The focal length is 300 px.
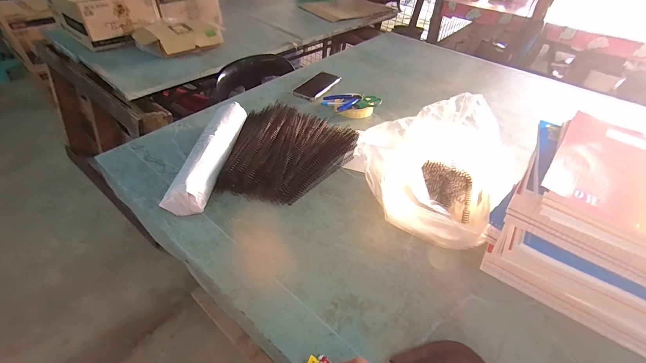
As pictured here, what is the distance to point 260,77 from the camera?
118.9cm

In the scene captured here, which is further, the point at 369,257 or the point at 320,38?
the point at 320,38

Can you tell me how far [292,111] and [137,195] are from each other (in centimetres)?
38.3

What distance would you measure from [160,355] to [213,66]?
122.6 centimetres

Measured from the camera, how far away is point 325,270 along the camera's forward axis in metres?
0.471

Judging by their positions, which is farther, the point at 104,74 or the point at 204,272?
the point at 104,74

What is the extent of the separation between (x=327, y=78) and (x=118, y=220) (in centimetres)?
132.7

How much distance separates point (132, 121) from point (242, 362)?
3.445 feet

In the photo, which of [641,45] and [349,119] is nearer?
[349,119]

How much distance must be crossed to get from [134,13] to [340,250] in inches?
65.41

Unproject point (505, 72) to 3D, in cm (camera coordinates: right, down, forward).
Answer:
(67.1, -40.3, 108.7)

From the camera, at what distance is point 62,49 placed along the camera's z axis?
1.355 metres

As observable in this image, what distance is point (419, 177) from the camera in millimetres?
516

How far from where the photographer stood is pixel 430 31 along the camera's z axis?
2.268 meters

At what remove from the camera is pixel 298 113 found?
2.397ft

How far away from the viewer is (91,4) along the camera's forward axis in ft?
4.337

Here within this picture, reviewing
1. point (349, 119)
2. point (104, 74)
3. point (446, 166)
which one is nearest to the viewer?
point (446, 166)

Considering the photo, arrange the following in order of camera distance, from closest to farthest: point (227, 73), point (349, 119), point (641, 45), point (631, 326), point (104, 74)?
point (631, 326) → point (349, 119) → point (227, 73) → point (104, 74) → point (641, 45)

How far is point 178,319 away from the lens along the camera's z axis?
120.0cm

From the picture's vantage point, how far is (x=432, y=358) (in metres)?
0.360

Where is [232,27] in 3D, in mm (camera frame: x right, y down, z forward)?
(-562, -957, 1840)

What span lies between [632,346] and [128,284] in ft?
5.181

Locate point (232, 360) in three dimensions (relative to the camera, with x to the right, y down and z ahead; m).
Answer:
(-0.360, 0.713, 1.178)
